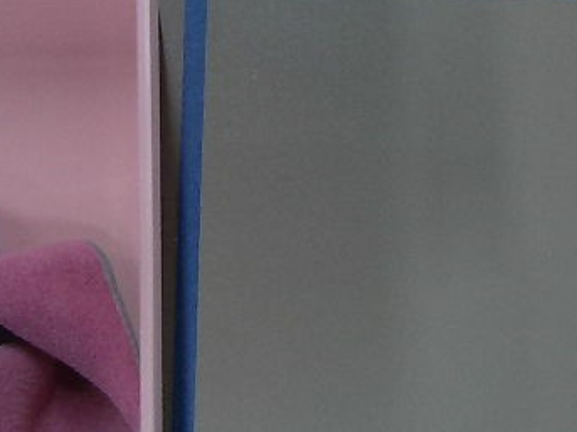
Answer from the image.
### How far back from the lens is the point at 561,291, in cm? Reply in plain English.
The point at 561,291 sits 35.9 centimetres from the camera.

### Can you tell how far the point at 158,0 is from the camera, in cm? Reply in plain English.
The point at 158,0 has a depth from the camera of 36.2 centimetres.

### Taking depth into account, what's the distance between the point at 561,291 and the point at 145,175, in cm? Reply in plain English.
The Euclidean distance from the point at 561,291 to the point at 145,175 measures 20.7 centimetres.

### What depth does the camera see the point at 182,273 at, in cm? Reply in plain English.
The range from the camera to the point at 182,273 is 35.3 centimetres.

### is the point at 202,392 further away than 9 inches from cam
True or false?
True

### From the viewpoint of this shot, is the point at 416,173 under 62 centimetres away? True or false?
True

